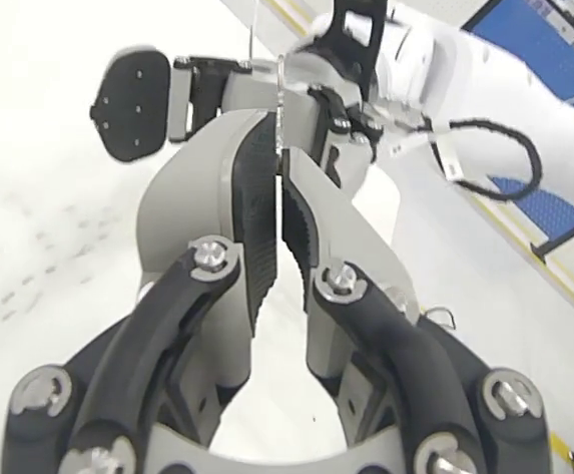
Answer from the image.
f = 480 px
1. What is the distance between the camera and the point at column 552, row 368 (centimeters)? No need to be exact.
~249 centimeters
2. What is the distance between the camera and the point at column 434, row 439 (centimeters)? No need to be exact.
~7 centimeters
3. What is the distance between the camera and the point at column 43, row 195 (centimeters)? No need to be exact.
~31 centimeters
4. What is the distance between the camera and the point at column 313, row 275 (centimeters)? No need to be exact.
~10 centimeters
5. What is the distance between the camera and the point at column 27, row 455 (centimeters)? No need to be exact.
~7 centimeters
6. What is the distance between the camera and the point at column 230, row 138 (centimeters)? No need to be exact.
~11 centimeters
